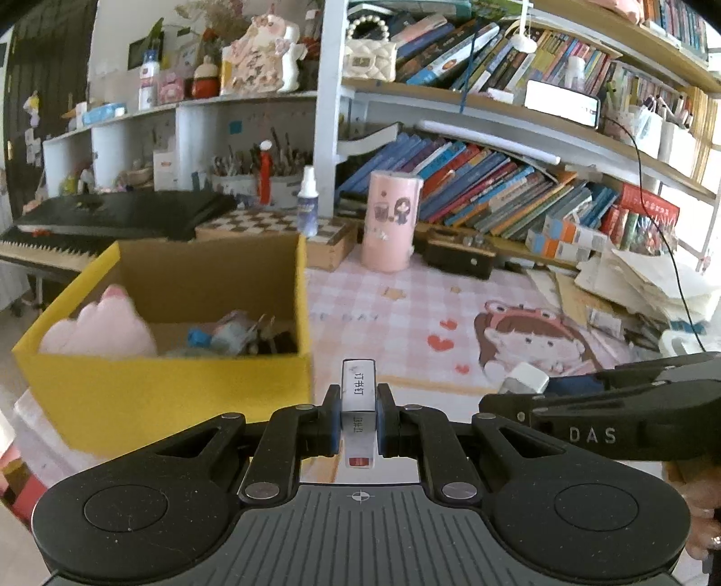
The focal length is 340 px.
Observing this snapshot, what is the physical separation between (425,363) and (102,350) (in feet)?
1.055

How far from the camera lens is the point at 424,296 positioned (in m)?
0.509

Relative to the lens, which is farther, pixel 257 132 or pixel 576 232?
pixel 257 132

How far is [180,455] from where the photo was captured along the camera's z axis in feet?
0.233

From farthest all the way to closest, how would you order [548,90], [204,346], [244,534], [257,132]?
[257,132] > [548,90] > [204,346] > [244,534]

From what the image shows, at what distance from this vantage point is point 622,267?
50.8 centimetres

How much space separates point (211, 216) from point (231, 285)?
349 mm

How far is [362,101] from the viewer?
0.760 meters

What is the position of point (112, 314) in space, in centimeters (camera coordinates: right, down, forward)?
(-19.0, 0.3, 20.4)

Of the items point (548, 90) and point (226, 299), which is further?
point (548, 90)

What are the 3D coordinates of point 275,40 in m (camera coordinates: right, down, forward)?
(-0.165, -0.512, 0.471)

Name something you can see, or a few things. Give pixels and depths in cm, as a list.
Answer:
- yellow cardboard box (167, 391): 18.2 cm
- tabletop (406, 310): 47.2 cm
- pink plush toy (102, 326): 19.7 cm
- small staple box (358, 408): 12.1 cm

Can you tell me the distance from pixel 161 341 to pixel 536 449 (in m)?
0.405

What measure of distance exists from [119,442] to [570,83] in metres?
0.872

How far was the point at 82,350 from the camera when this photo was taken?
0.182m

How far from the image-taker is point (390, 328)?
429mm

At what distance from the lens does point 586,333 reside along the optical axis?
459 mm

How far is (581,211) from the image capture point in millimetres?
621
